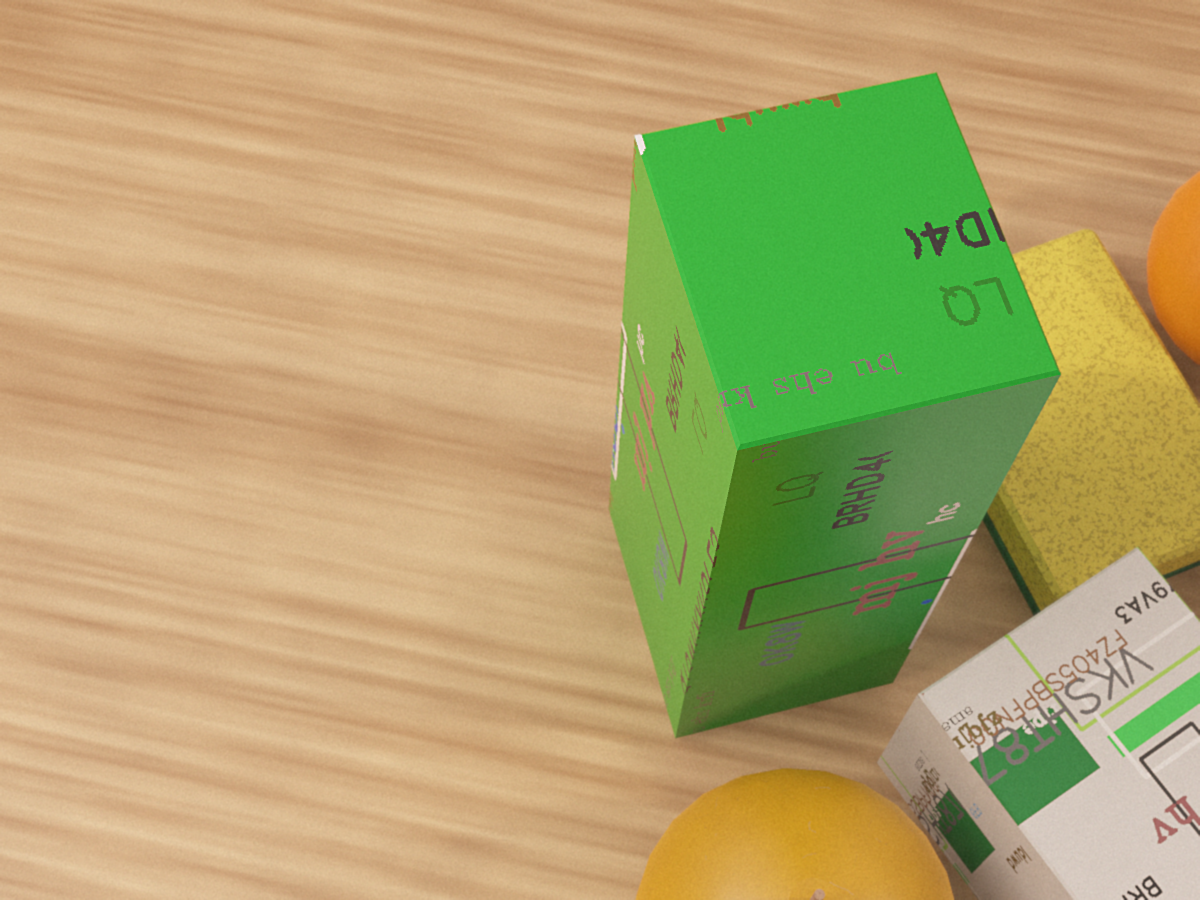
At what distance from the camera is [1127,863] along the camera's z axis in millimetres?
461

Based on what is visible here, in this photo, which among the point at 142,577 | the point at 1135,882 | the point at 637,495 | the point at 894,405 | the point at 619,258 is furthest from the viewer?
the point at 619,258

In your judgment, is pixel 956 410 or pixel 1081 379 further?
pixel 1081 379

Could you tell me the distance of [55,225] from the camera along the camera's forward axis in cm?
60.9

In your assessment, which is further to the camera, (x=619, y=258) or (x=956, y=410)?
(x=619, y=258)

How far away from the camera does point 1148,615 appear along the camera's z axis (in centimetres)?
48.8

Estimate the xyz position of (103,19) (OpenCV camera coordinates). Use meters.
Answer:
(-0.171, -0.149, 0.643)

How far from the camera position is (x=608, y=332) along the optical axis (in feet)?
1.958

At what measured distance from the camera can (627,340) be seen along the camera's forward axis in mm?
459

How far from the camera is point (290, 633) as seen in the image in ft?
1.812

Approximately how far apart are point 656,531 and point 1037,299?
0.547 ft

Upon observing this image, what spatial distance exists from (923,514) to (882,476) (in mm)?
33

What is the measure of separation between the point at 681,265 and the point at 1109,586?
0.182 meters

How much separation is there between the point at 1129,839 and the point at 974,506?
4.07 inches

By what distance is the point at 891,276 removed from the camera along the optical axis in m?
0.375

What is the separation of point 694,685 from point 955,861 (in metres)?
0.095

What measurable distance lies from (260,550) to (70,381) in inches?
3.35

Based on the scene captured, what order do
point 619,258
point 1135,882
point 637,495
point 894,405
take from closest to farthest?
1. point 894,405
2. point 1135,882
3. point 637,495
4. point 619,258

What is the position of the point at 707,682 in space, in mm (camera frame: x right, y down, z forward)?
(29, 62, 497)

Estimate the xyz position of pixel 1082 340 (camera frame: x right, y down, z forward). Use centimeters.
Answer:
(14.8, -3.4, 57.1)

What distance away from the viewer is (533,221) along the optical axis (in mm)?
613

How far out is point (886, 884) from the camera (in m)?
0.451
